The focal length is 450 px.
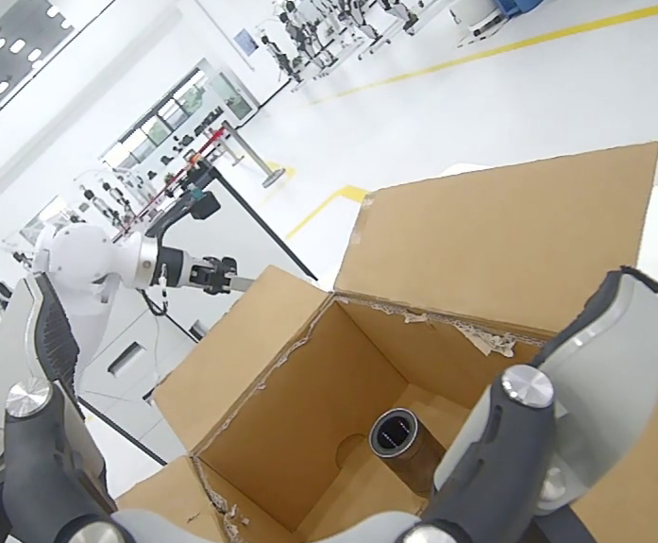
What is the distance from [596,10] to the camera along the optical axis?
8.358ft

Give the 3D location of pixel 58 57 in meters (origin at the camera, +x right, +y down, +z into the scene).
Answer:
(-3.389, -2.628, 5.152)

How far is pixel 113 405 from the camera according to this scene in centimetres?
122.5

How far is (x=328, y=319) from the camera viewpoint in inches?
19.32

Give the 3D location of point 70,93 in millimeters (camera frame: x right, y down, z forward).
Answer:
(-3277, -2191, 5307)

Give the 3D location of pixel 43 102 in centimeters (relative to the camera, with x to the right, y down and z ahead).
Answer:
(-360.5, -207.7, 526.2)

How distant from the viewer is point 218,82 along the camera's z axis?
18.276 ft

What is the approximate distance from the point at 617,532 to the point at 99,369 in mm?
1158

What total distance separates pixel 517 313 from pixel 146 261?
47.7 cm

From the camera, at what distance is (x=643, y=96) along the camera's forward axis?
179.9cm

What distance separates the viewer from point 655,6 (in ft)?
7.133

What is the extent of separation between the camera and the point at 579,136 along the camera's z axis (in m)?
1.900

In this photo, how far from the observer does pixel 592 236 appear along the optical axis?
291mm

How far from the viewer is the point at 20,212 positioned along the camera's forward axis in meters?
5.623

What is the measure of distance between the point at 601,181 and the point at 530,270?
70 mm
